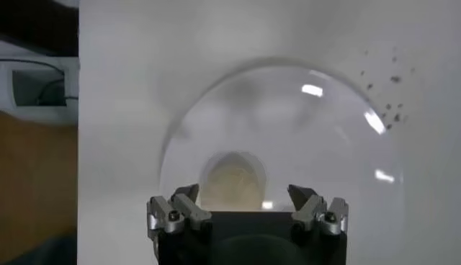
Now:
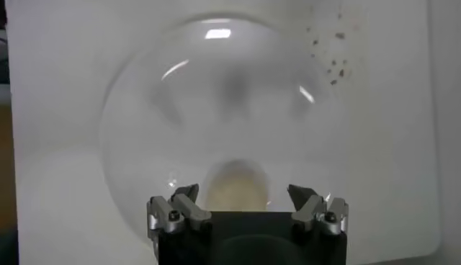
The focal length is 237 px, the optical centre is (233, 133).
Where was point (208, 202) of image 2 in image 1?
hidden
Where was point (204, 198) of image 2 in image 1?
hidden
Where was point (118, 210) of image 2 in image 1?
hidden
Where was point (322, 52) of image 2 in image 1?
[377, 96]
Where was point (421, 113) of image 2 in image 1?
out of view
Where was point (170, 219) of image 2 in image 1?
on the gripper
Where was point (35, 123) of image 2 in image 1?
[97, 163]
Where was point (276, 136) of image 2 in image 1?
[330, 180]
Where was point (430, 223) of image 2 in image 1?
out of view
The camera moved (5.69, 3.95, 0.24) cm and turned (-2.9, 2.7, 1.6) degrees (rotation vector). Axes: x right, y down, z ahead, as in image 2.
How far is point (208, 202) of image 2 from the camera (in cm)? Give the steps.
In image 1: hidden, so can't triangulate
Depth by eye ≈ 30.8 cm
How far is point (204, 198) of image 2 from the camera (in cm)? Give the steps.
In image 1: hidden, so can't triangulate
Depth by eye ≈ 30.8 cm
